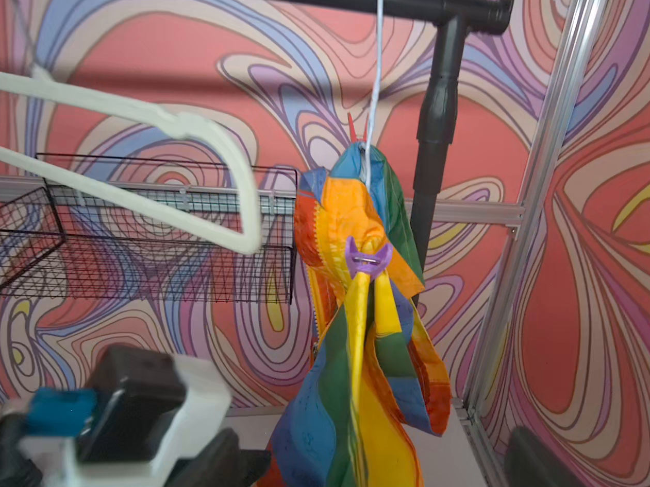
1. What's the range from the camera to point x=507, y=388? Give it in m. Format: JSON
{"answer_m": 0.679}
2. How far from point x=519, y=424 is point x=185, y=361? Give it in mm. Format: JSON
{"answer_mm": 707}
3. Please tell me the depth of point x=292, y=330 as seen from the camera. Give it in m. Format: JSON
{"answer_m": 0.736}
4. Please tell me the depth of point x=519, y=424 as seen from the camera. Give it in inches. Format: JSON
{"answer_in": 24.8}
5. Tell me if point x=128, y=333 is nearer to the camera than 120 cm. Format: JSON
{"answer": true}
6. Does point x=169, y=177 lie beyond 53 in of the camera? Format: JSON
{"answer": false}
